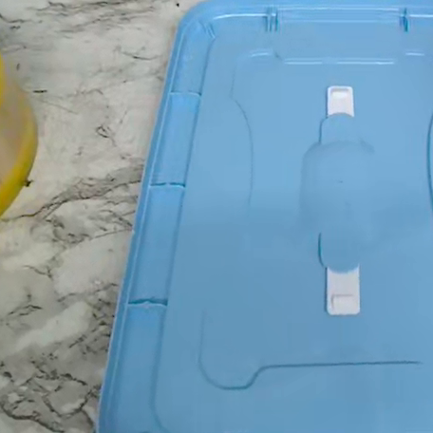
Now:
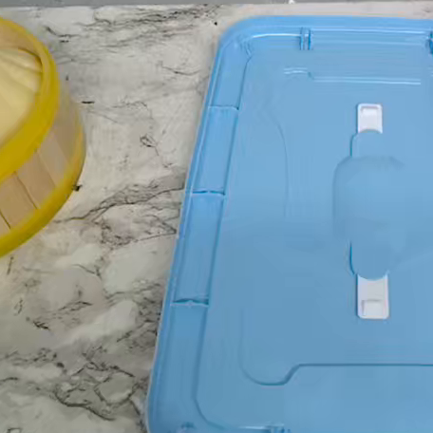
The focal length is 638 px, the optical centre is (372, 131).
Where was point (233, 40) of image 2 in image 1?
[195, 22]
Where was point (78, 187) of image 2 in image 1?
[28, 182]
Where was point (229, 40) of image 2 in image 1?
[191, 22]
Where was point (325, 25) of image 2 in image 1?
[293, 3]
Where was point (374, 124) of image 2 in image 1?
[345, 108]
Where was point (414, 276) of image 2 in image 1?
[387, 268]
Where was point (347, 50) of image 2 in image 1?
[316, 30]
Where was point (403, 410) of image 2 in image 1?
[375, 412]
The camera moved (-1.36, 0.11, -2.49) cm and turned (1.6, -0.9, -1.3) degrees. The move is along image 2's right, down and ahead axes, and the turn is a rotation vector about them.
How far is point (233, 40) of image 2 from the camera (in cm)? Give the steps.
In image 1: (195, 22)
Lens distortion: small, but non-square pixels can throw off triangulation
Estimated depth ≈ 51.8 cm
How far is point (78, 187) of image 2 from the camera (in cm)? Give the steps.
In image 1: (28, 182)
Lens distortion: small
Corrected for the turn = (28, 182) rotated by (-1.6, 0.9, 1.3) degrees = (39, 192)
Parallax in x = 39 - 78 = -39 px
Pixels from centre = 39 - 372 = -333 px
Depth = (focal length × move right - pixels from centre × move ahead) / parallax = (638 × (-1.36) - (-333) × (-2.49)) / (-39) = (-867.68 - 829.17) / (-39) = -1696.85 / (-39) = 43.5 cm
